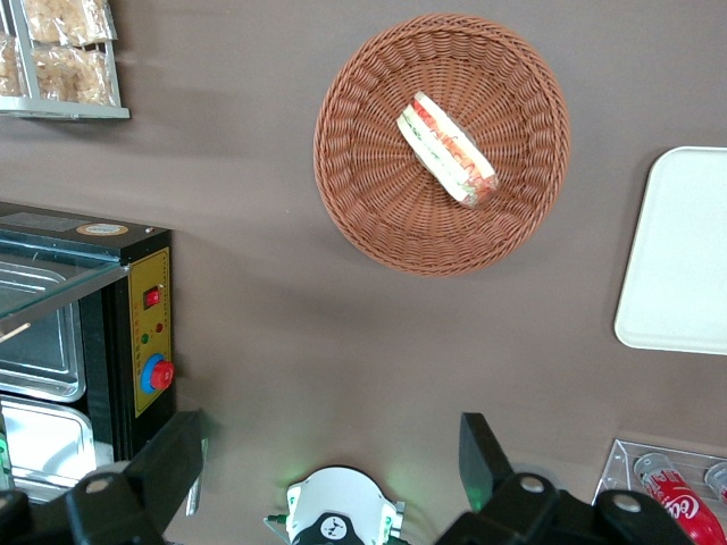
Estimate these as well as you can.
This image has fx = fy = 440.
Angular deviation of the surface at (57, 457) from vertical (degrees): 89
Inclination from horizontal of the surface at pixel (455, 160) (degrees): 42
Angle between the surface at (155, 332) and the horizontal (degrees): 90
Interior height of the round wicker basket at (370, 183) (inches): 2
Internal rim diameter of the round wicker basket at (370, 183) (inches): 11
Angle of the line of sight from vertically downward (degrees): 19
